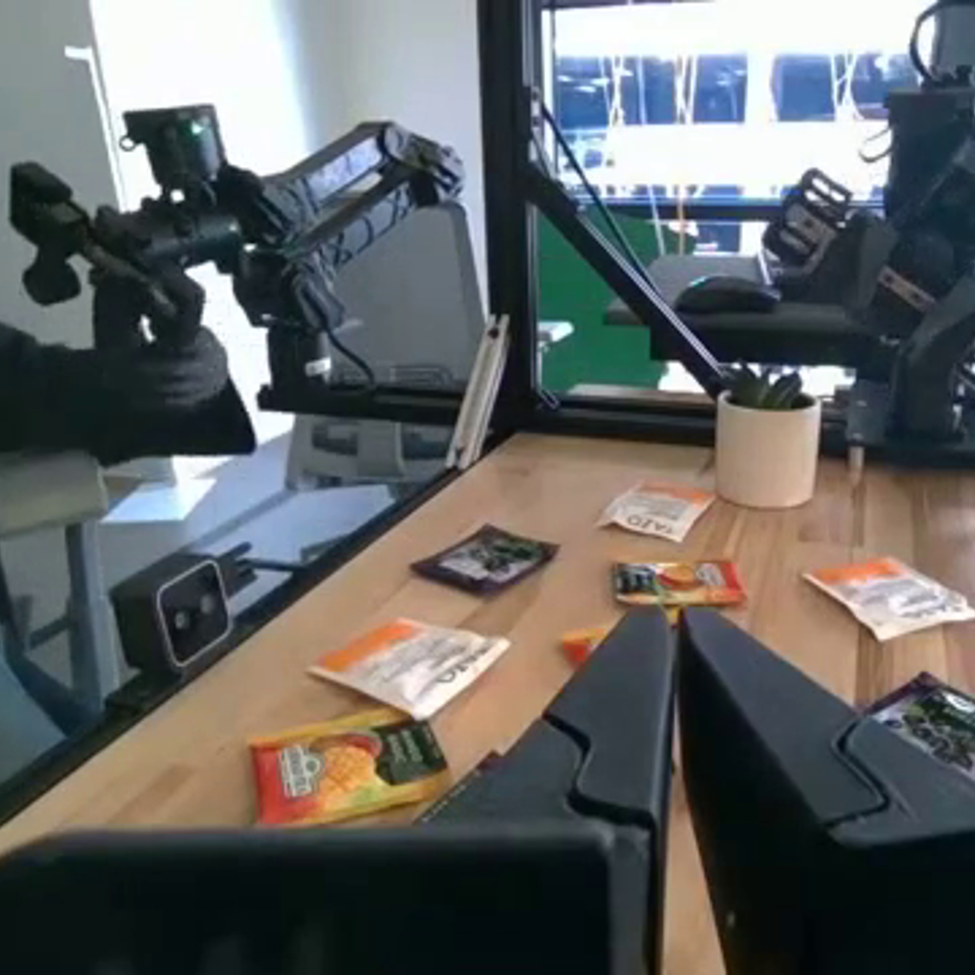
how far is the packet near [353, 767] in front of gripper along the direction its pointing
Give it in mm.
208
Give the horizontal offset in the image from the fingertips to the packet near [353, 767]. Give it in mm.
left: 117
